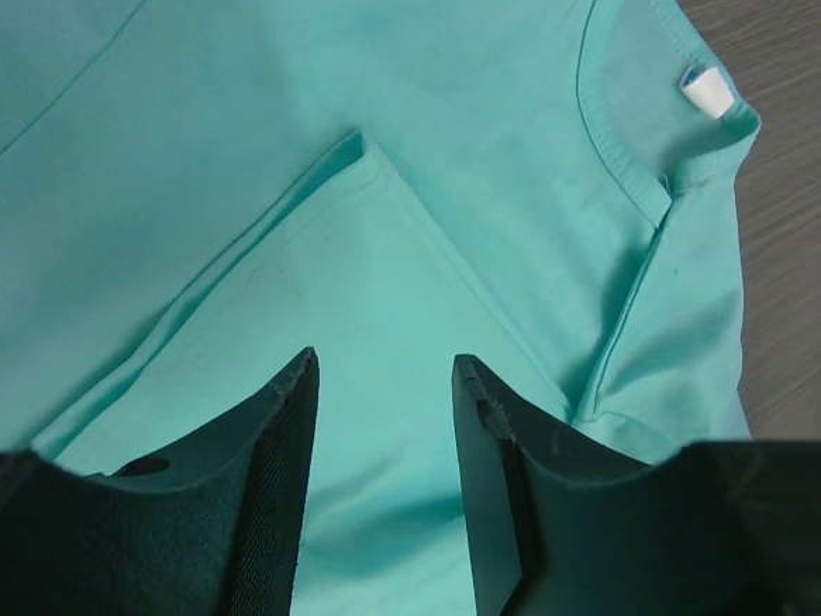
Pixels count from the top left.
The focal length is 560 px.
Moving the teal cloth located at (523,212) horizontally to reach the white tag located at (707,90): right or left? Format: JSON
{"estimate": "right"}
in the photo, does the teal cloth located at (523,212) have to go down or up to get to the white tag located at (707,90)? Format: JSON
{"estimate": "up"}
